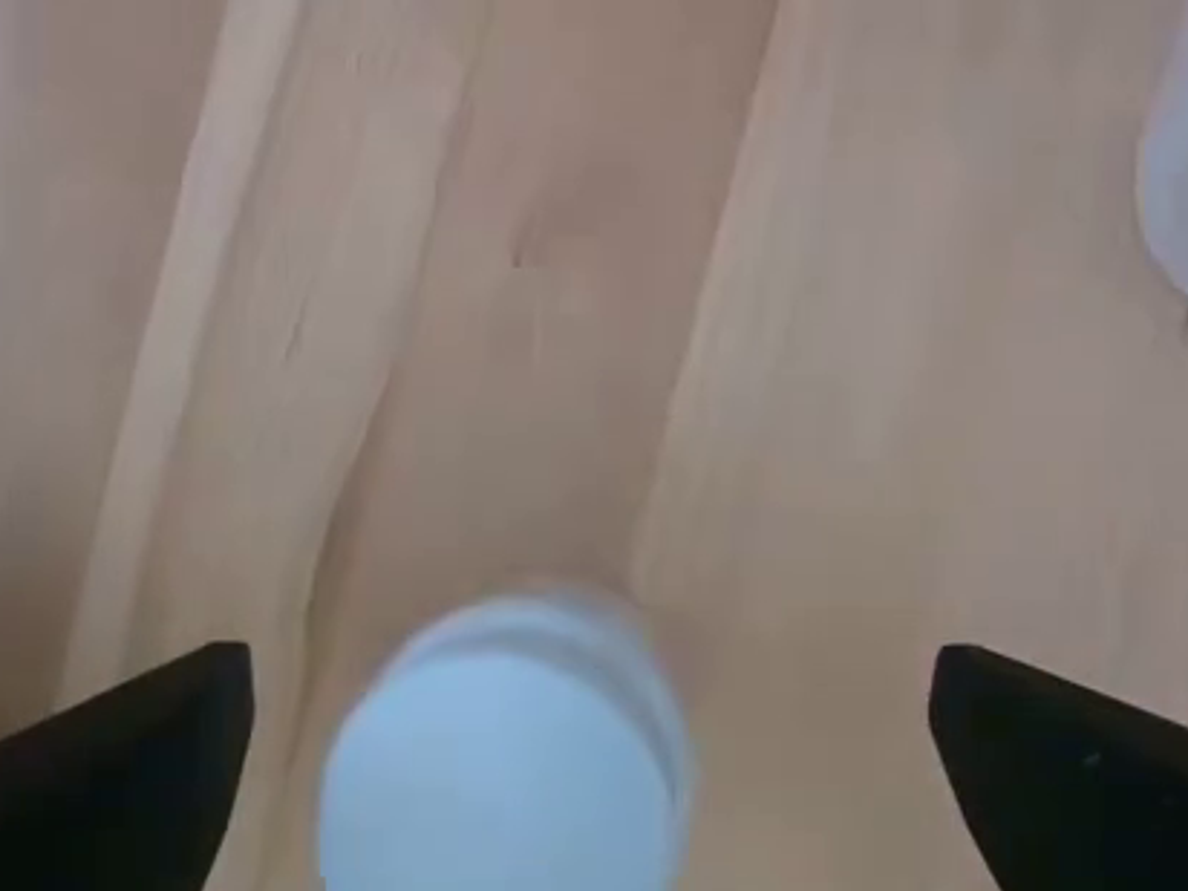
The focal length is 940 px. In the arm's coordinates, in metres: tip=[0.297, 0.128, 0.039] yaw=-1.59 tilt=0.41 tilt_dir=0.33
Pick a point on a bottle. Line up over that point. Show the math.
Bottle: pixel (503, 831)
Spot straight below the gripper: (599, 691)
Gap right in the image: about -0.007 m
Gap up in the image: about -0.010 m
Image right, in the arm's axes = (cos(yaw), sin(yaw)) = (cos(-1.59), sin(-1.59)) = (-0.019, -1.000)
Image up, in the arm's axes = (-sin(yaw), cos(yaw)) = (1.000, -0.019)
Move = gap right * image right + gap up * image up = -0.007 * (-0.019, -1.000) + (-0.010) * (1.000, -0.019) = (-0.010, 0.007) m
Target = tip + move = (0.297, 0.128) + (-0.010, 0.007) = (0.287, 0.135) m
Length of the move = sqrt((-0.010)^2 + 0.007^2) = 0.012 m
Already lined up (within 0.02 m)? 0.012 < 0.02, so yes
